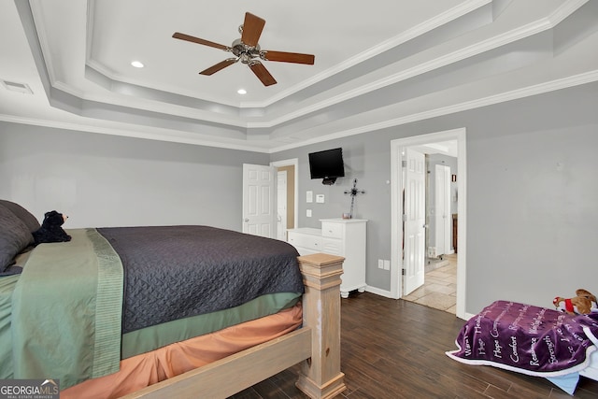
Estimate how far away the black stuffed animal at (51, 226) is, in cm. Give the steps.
Edge pixels: (32, 236), (70, 236)
Actual size ≈ 24.3 cm
Size in the image = 70 − 32 = 38 px
Focal length ≈ 280 px
Depth = focal length × actual size ÷ size in the image = 280 × 24.3 ÷ 38 = 179.1 cm
